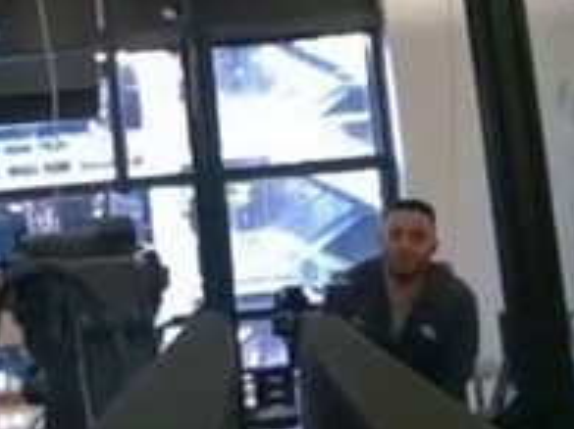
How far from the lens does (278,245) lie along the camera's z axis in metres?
4.402

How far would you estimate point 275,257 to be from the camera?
4.396m

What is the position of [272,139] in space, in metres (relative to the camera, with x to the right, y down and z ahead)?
(-0.080, -0.350, 4.454)

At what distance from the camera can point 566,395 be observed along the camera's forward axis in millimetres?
722

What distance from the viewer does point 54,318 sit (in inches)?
18.45

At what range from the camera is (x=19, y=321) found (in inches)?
18.44

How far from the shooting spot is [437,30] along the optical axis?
4331mm

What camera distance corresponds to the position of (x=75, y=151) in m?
4.448

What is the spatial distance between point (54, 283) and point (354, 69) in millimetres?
4170

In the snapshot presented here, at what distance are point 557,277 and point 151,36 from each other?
13.191ft

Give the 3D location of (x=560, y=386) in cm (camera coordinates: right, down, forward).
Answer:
(19.7, 12.5, 72.2)

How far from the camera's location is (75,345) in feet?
1.510

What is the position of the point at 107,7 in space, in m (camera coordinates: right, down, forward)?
(-0.877, -1.006, 4.547)

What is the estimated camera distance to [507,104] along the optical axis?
2.392 feet
